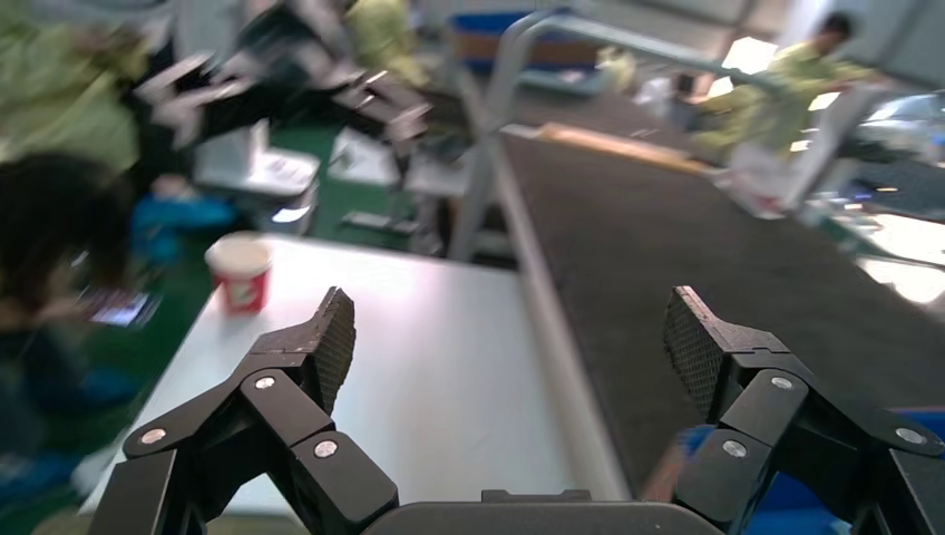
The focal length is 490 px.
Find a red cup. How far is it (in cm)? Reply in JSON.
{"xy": [240, 273], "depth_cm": 75.2}
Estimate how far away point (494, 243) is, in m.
1.371
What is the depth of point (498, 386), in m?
0.800
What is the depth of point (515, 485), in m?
0.653
